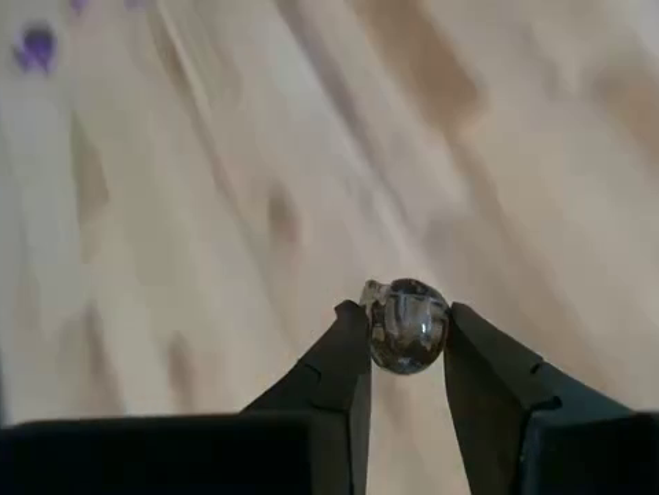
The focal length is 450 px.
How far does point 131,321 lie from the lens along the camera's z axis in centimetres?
32.2

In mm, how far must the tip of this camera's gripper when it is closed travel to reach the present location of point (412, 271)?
152

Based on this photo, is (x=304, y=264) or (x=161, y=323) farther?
(x=161, y=323)

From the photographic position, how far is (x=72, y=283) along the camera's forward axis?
0.351 metres

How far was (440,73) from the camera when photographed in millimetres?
280

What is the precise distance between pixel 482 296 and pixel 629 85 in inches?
5.77

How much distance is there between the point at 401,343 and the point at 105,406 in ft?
0.941

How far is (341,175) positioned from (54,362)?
0.247 m

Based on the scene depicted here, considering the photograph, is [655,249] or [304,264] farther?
[304,264]

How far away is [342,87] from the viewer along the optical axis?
305 mm

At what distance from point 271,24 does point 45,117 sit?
0.219m

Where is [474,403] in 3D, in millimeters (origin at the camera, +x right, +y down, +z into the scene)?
(26, 28, 78)

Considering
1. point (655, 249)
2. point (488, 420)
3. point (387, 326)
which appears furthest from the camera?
point (655, 249)

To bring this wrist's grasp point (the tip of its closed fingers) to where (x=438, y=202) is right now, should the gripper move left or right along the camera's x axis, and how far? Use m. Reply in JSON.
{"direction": "right", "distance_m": 0.044}

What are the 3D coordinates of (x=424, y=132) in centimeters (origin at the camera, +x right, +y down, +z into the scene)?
(6.1, -7.2, 27.4)

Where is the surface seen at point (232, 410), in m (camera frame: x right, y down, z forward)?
(-0.058, 0.099, 0.277)

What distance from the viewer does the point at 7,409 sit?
0.343 metres

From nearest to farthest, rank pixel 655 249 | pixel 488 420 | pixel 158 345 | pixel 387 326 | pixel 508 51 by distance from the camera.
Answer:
pixel 488 420
pixel 387 326
pixel 655 249
pixel 508 51
pixel 158 345

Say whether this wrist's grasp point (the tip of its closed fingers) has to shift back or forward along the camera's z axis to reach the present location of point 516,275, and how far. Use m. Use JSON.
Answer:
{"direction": "forward", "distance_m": 0.127}

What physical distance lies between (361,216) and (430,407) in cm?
11.9

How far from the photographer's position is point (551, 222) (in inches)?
9.22

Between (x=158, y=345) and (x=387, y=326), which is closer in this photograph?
(x=387, y=326)

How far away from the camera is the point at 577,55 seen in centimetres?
25.0

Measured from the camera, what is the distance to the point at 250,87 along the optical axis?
1.098ft

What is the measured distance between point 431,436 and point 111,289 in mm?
245

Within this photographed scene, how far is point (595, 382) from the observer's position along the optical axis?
20.8cm

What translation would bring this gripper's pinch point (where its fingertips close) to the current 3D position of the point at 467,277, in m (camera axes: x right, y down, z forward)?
(0.057, -0.002, 0.137)
